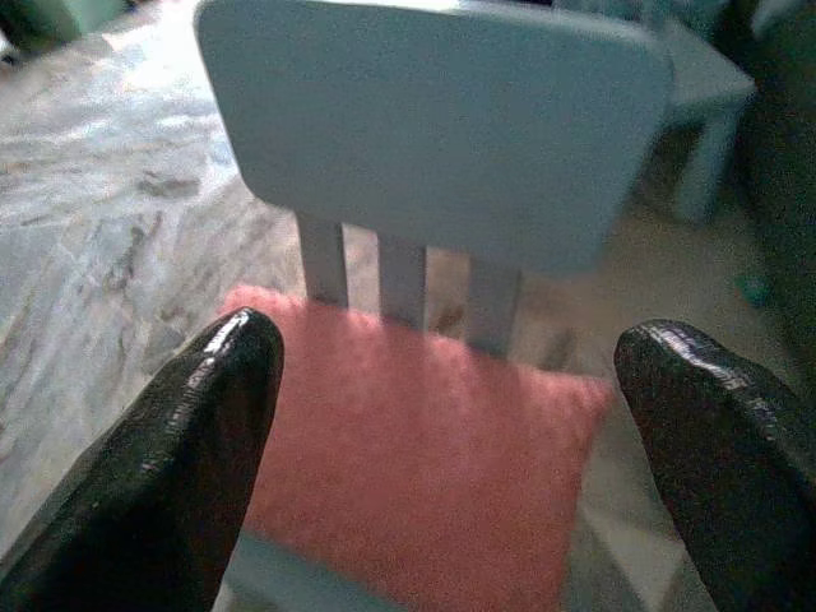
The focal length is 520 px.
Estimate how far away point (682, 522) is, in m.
0.085
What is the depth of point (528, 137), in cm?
35.9
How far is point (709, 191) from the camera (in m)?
1.005
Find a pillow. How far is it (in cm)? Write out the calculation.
Location: (421, 472)
Edges: (353, 580), (426, 334)
Size in pixels = √((426 − 353)² + (580 − 334)²) = 257 px
True size ≈ 22.0 cm
Depth = focal length × true size ÷ size in pixels = 520 × 22.0 ÷ 257 = 44.5 cm
